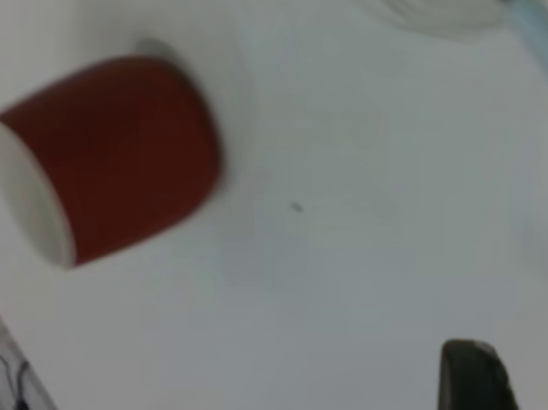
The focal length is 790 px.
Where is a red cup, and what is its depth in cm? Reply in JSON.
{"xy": [106, 157], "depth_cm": 35.7}
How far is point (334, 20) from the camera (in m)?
0.300
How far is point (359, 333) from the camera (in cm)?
37.8
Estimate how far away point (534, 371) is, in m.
0.299
